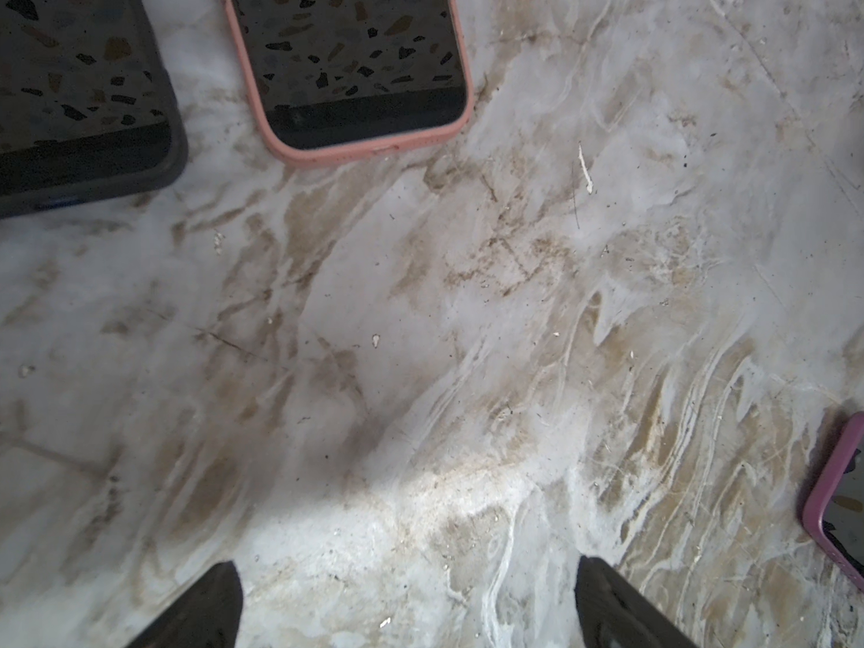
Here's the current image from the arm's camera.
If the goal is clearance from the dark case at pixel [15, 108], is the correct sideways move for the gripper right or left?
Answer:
right
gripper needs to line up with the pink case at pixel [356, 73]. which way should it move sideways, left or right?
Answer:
left
